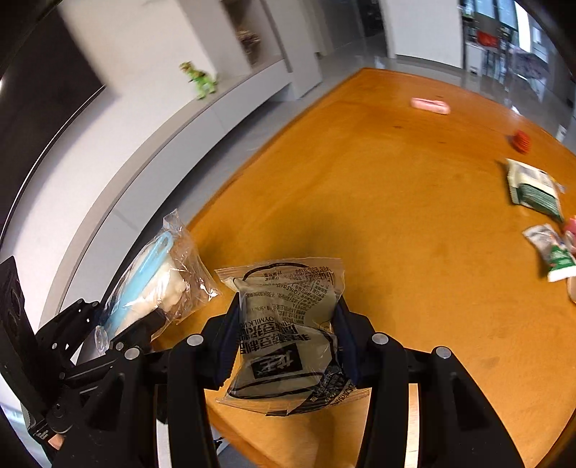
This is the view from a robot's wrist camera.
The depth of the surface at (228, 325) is 9cm.
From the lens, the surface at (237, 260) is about 24cm away.
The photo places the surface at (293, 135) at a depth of 34cm.
